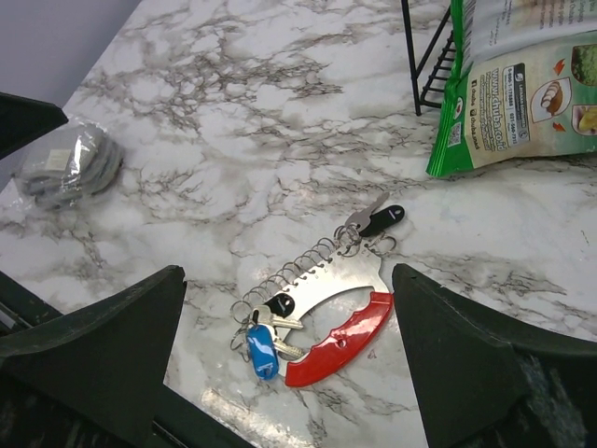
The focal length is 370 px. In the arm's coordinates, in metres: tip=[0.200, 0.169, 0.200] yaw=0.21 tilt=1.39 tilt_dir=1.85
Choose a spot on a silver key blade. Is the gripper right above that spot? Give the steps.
Silver key blade: at (361, 218)
Where the gripper would land: (375, 351)
Gap right in the image ~ 0.000 m
Gap up in the image ~ 0.125 m
Image right, in the arm's axes = (cos(yaw), sin(yaw)) = (cos(0.21), sin(0.21)) = (0.978, 0.208)
Image up, in the arm's axes = (-sin(yaw), cos(yaw)) = (-0.208, 0.978)
Move = gap right * image right + gap up * image up = 0.000 * (0.978, 0.208) + 0.125 * (-0.208, 0.978) = (-0.026, 0.122) m
Goal = tip + move = (0.200, 0.169) + (-0.026, 0.122) = (0.174, 0.291) m
Length of the move = sqrt((-0.026)**2 + 0.122**2) = 0.125 m
Lined up (within 0.02 m)? 0.125 >= 0.02, so no
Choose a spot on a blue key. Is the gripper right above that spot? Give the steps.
Blue key: at (264, 357)
Where the gripper would land: (375, 351)
Gap right in the image ~ -0.097 m
Gap up in the image ~ 0.001 m
Image right, in the arm's axes = (cos(yaw), sin(yaw)) = (cos(0.21), sin(0.21)) = (0.978, 0.208)
Image up, in the arm's axes = (-sin(yaw), cos(yaw)) = (-0.208, 0.978)
Move = gap right * image right + gap up * image up = -0.097 * (0.978, 0.208) + 0.001 * (-0.208, 0.978) = (-0.095, -0.019) m
Goal = tip + move = (0.200, 0.169) + (-0.095, -0.019) = (0.105, 0.150) m
Length of the move = sqrt((-0.095)**2 + (-0.019)**2) = 0.097 m
Lined up (within 0.02 m)? 0.097 >= 0.02, so no
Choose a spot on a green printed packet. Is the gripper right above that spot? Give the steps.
Green printed packet: at (520, 97)
Where the gripper would land: (375, 351)
Gap right in the image ~ 0.142 m
Gap up in the image ~ 0.160 m
Image right, in the arm's axes = (cos(yaw), sin(yaw)) = (cos(0.21), sin(0.21)) = (0.978, 0.208)
Image up, in the arm's axes = (-sin(yaw), cos(yaw)) = (-0.208, 0.978)
Move = gap right * image right + gap up * image up = 0.142 * (0.978, 0.208) + 0.160 * (-0.208, 0.978) = (0.106, 0.186) m
Goal = tip + move = (0.200, 0.169) + (0.106, 0.186) = (0.306, 0.355) m
Length of the move = sqrt(0.106**2 + 0.186**2) = 0.214 m
Lined up (within 0.02 m)? 0.214 >= 0.02, so no
